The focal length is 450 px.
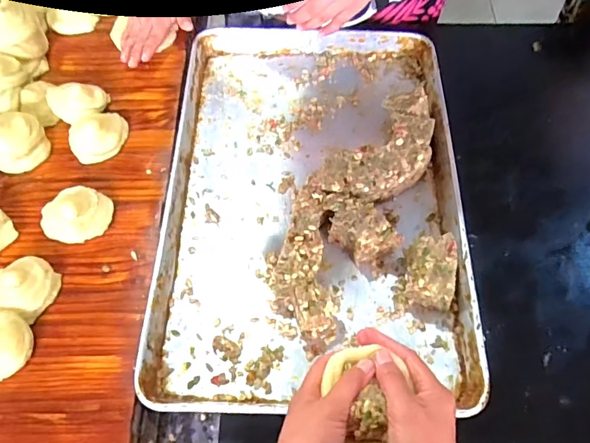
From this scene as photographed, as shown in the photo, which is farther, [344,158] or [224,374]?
[344,158]

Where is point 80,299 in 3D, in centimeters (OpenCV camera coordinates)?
(-27.2, 9.9, 57.3)

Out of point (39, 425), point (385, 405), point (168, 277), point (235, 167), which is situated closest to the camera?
point (385, 405)

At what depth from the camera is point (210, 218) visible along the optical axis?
656 mm

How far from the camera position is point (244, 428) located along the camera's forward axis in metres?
0.535

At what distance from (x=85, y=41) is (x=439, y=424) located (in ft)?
2.644

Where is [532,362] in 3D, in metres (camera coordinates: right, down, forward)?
(0.297, 0.176, 0.565)

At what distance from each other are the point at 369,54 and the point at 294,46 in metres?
0.134

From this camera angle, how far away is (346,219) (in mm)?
595

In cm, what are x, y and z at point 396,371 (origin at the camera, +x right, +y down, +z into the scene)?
(8.5, 12.6, 38.0)

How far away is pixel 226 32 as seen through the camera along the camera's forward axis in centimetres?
80.8

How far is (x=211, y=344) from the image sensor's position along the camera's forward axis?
574mm

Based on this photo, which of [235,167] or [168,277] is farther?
[235,167]

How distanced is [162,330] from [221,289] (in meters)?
0.091

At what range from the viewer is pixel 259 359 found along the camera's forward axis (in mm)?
563

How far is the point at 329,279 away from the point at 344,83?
1.149ft

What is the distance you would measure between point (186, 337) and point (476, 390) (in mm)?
357

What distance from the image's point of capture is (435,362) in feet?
1.851

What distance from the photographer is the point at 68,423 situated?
0.506 metres

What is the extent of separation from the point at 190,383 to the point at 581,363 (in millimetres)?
487

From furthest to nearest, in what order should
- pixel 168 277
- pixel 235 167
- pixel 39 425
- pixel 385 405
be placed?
pixel 235 167
pixel 168 277
pixel 39 425
pixel 385 405

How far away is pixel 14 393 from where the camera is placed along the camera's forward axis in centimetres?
52.5

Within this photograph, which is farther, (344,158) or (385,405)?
(344,158)
